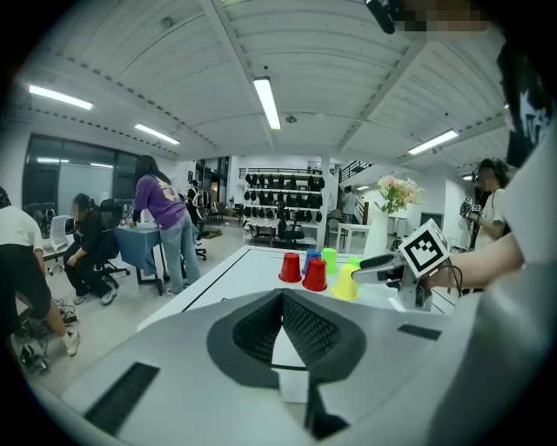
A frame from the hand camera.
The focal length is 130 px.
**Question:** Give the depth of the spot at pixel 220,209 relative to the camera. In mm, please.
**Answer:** 4564 mm

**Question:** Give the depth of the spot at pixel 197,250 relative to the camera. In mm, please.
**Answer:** 2283 mm

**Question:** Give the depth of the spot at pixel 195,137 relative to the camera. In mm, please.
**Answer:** 2897 mm

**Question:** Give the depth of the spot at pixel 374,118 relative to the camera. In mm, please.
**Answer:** 1755 mm

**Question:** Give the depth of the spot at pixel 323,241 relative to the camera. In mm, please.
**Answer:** 3462 mm

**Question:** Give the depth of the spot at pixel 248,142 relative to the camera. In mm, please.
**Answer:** 3566 mm

